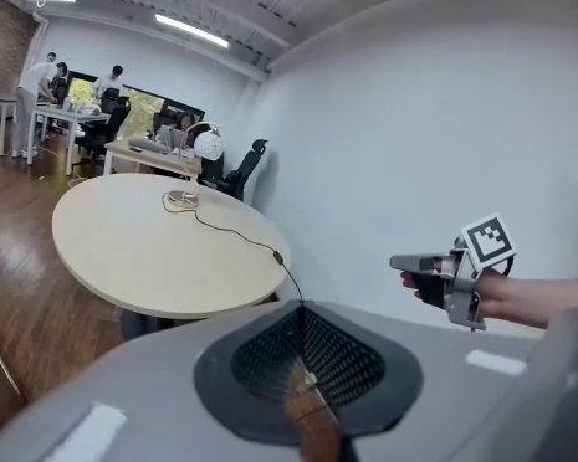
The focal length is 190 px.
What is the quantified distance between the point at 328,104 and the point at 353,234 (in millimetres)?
1095

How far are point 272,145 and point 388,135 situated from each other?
4.746 ft

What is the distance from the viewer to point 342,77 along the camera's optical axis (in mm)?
1210

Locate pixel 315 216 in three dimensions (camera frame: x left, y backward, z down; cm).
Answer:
(-18.1, -128.6, -9.8)

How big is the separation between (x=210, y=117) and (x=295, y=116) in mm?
2708

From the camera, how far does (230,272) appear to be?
1.883 ft

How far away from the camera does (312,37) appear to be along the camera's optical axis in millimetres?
1504

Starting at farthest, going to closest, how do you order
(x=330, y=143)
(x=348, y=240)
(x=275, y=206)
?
(x=275, y=206) > (x=330, y=143) > (x=348, y=240)

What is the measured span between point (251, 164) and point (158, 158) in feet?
2.982

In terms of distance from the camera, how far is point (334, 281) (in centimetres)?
106.8

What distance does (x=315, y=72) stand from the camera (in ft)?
5.087

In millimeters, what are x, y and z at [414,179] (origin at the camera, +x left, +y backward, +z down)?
(-585, -752, -230)

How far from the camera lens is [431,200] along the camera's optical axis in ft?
2.235

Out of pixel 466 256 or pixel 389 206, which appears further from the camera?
pixel 389 206

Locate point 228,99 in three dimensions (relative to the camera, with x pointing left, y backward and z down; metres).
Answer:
(1.324, -3.338, -2.767)

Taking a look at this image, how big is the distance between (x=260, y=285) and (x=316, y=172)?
1.014 metres

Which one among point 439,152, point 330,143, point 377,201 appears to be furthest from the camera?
point 330,143

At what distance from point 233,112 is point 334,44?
283.9 cm

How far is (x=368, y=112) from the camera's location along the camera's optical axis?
0.994 metres

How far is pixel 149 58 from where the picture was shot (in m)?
2.290

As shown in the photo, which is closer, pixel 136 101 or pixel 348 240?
pixel 348 240

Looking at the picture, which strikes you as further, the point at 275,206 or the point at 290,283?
the point at 275,206

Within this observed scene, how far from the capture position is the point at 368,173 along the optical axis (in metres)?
0.971
